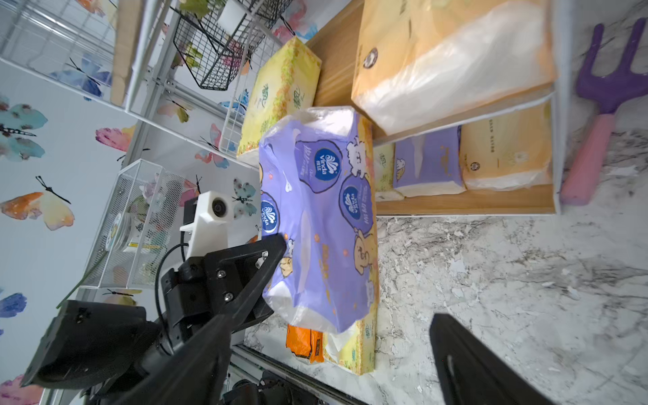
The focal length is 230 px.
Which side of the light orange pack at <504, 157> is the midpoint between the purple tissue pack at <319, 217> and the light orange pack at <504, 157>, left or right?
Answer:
Left
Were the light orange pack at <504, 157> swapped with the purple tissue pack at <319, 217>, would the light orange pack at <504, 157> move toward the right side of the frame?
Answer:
No
